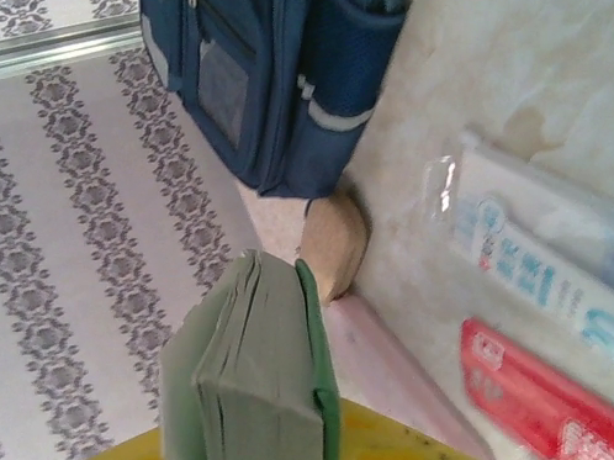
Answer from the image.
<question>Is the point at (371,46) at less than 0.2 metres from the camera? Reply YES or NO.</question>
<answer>NO</answer>
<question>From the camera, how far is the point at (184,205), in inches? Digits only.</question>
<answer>30.5</answer>
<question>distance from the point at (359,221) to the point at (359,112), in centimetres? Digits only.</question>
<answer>11.2</answer>
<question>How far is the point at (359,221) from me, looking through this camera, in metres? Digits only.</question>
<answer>0.414</answer>
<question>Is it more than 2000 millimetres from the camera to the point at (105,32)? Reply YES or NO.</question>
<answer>NO</answer>
